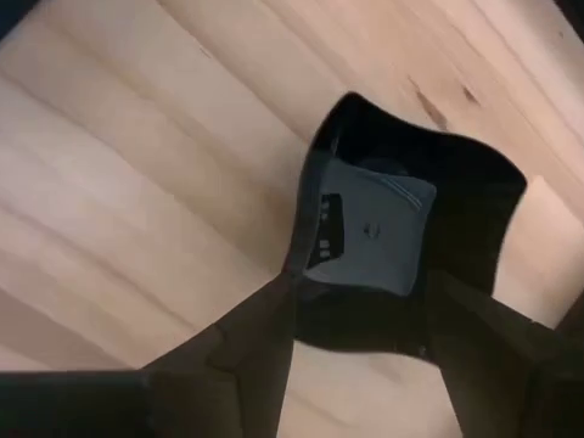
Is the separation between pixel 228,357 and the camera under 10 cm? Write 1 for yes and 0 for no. 1
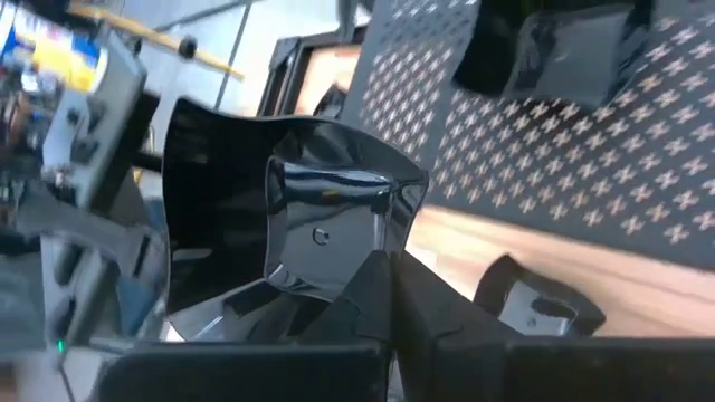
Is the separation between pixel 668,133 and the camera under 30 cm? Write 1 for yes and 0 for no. 1
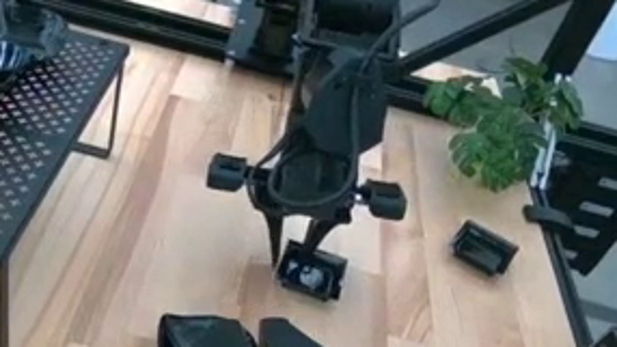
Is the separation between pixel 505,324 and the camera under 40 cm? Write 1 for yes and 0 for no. 0
